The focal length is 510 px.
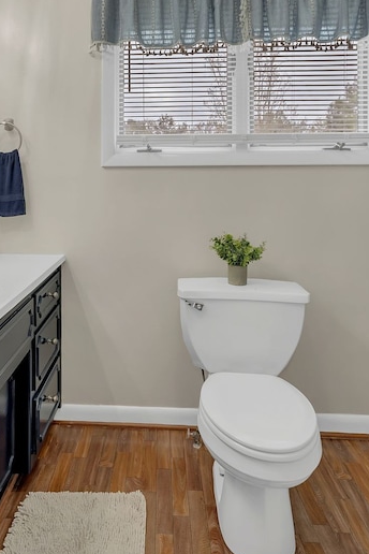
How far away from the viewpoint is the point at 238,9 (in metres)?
2.20

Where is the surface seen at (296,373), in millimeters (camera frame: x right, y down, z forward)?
(511, 424, 2578)

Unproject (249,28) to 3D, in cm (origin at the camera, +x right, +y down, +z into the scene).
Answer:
(30, -114, 221)

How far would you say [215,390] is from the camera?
1953 mm

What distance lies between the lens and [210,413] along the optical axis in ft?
5.93

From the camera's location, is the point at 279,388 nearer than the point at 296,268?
Yes

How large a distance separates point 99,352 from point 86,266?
423 millimetres

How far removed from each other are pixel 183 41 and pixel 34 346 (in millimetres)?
1487

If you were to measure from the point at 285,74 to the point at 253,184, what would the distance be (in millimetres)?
543

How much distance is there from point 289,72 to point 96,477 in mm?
1963

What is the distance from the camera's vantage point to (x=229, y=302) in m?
2.20

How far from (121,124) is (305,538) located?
179 centimetres

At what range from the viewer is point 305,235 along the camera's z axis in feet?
8.07

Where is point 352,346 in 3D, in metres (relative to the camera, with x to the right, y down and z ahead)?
(0.77, 0.30, 2.57)

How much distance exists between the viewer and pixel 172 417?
2.60 m

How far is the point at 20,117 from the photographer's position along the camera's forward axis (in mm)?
2297

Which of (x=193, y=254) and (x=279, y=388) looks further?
(x=193, y=254)

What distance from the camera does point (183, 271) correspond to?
8.08 feet

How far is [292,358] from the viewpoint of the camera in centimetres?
255

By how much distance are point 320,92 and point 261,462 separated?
1625mm
